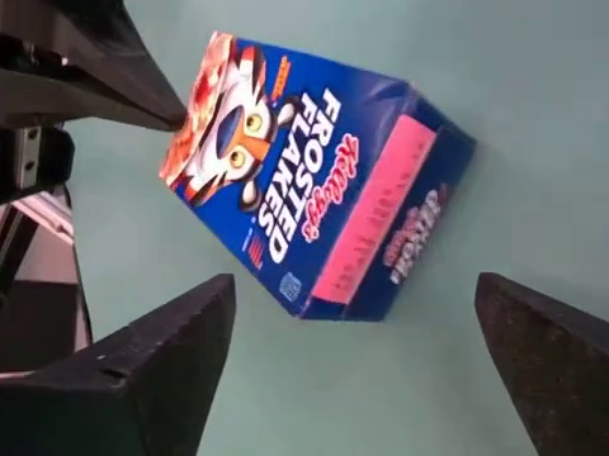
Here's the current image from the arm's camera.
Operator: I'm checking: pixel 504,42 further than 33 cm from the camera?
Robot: No
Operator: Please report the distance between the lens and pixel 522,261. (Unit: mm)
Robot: 124 mm
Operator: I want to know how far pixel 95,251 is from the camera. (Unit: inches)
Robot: 15.2 in
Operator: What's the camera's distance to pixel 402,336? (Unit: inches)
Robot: 5.9 in
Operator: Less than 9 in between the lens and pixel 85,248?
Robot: No
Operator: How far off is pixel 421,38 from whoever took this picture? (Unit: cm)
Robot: 16.7 cm
